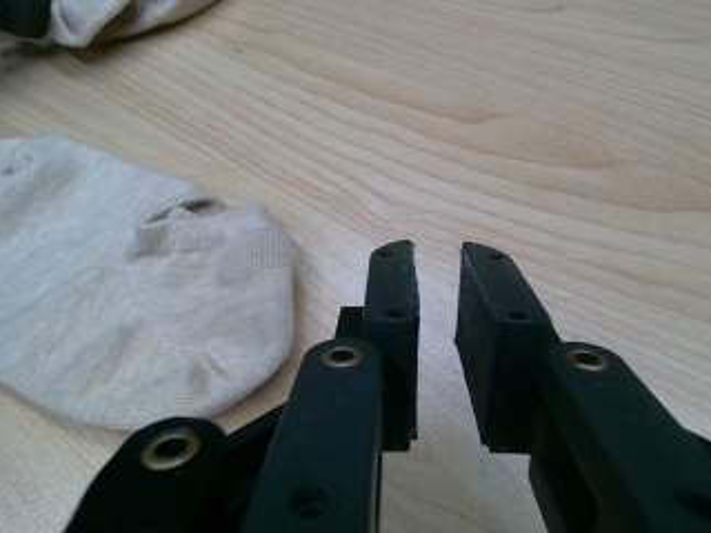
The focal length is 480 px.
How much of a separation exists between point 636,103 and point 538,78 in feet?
0.137

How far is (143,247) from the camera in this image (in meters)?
0.170

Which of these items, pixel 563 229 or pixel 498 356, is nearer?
pixel 498 356

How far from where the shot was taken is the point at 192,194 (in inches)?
7.13

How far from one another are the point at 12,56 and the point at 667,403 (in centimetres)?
32.6

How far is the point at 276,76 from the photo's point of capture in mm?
227

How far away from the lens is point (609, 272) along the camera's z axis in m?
0.144

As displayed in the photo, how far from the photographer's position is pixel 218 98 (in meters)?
0.221

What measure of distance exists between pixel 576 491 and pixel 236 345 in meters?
0.106

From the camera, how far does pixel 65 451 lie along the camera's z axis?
134 mm

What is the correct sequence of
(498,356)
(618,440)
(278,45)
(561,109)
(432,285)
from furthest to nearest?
(278,45), (561,109), (432,285), (498,356), (618,440)

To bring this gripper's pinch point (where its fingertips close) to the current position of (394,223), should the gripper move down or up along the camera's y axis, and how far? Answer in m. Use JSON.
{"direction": "up", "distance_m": 0.023}

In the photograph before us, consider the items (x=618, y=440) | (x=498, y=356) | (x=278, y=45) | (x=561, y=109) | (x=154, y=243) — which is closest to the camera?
(x=618, y=440)

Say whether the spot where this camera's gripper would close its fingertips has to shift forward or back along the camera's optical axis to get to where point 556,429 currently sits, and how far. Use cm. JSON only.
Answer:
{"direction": "back", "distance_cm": 4.4}

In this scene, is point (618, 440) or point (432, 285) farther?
point (432, 285)

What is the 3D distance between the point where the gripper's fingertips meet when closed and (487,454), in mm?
42

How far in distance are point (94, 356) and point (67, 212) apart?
0.222ft

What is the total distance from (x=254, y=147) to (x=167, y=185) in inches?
1.42

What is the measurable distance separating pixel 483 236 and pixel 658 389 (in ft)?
0.223

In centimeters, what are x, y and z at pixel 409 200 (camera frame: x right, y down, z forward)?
(2.0, -2.3, 17.1)

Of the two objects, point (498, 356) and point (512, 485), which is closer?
point (498, 356)

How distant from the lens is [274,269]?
15.9 cm

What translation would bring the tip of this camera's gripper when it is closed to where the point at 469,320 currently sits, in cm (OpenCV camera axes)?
(0.3, 0.2, -2.1)

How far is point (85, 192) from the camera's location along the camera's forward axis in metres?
0.193

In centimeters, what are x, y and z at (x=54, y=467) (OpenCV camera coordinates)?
(-7.8, 5.3, 13.2)

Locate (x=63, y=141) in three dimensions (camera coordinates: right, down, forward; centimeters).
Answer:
(-12.2, -5.3, 21.3)

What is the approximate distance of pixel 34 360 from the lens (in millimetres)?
149
